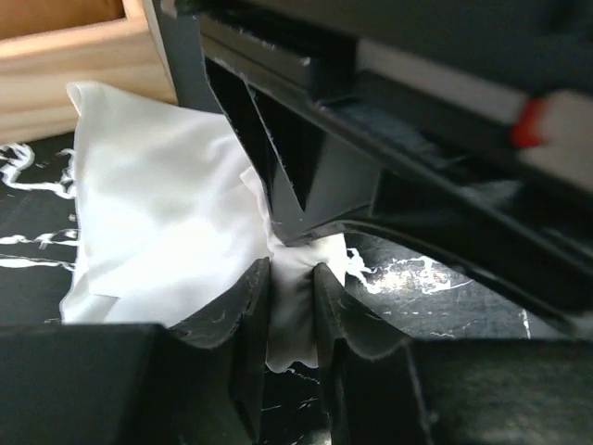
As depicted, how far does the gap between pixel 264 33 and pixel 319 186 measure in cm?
4.3

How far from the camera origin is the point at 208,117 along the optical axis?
0.16m

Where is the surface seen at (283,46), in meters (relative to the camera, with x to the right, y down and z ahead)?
(-0.003, -0.032, 0.063)

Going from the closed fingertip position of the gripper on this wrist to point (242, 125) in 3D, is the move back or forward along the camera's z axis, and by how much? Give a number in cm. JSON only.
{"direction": "back", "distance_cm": 3.8}

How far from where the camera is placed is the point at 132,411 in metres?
0.03

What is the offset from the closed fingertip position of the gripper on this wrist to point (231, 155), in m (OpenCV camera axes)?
(-0.027, -0.050, 0.006)

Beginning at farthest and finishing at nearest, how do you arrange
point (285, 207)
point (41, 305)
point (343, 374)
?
point (41, 305), point (285, 207), point (343, 374)

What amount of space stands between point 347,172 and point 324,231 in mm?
26

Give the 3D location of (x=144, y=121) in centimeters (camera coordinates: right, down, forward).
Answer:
(-6.3, -4.3, 14.8)

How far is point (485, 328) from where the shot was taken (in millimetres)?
162

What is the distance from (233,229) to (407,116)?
0.352ft

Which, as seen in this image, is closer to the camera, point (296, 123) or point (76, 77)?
point (296, 123)

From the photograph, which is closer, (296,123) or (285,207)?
(296,123)

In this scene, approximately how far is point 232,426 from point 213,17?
8.3 centimetres

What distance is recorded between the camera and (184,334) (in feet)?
0.24

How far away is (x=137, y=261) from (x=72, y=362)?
0.12m

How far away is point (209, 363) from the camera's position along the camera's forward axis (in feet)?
0.15

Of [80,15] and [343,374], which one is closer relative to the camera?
[343,374]

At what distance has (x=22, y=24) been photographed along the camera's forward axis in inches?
5.16

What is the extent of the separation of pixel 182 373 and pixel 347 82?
5.1 centimetres

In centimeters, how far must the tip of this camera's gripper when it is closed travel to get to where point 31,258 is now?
11.0

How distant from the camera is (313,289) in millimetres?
137

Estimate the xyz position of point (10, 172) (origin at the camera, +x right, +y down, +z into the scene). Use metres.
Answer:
(-0.126, -0.023, 0.157)

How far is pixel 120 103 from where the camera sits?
144 mm

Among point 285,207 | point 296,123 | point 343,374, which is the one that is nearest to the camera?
point 343,374

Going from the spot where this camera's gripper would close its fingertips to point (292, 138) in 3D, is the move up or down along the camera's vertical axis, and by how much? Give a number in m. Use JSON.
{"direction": "up", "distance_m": 0.043}

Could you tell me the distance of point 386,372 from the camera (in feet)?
0.14
